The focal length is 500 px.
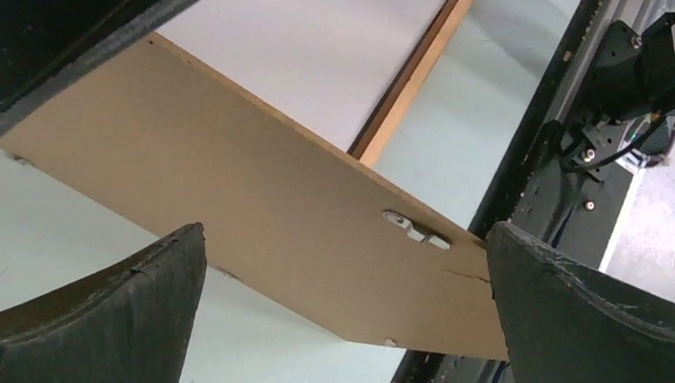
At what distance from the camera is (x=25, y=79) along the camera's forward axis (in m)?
0.101

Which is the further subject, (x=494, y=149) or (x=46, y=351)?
(x=494, y=149)

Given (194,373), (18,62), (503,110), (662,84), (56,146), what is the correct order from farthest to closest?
1. (503,110)
2. (662,84)
3. (194,373)
4. (56,146)
5. (18,62)

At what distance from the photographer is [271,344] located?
0.421m

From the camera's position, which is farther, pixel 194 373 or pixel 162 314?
pixel 194 373

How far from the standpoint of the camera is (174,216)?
0.329 metres

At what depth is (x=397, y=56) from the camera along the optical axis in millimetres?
493

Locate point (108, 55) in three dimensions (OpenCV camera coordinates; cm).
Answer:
(-4.6, -2.7, 10.0)

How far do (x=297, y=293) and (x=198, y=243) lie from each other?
9.08 inches

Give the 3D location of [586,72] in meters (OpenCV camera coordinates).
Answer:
(0.286, -0.137, 0.563)

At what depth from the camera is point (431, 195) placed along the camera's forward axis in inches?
19.23

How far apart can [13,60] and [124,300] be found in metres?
0.052

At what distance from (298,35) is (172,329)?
1.264 ft

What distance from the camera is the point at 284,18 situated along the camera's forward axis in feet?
1.517

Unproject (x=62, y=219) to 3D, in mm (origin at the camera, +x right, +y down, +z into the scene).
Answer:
(-209, 21, 387)

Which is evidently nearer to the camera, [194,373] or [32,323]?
[32,323]

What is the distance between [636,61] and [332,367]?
1.393ft

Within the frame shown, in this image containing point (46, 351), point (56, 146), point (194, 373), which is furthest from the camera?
point (194, 373)

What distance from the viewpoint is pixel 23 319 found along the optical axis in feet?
0.266

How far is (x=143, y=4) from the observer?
0.308 ft

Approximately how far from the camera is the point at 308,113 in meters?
0.456

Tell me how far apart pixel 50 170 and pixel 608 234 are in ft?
1.763

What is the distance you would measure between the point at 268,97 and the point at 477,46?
0.240m
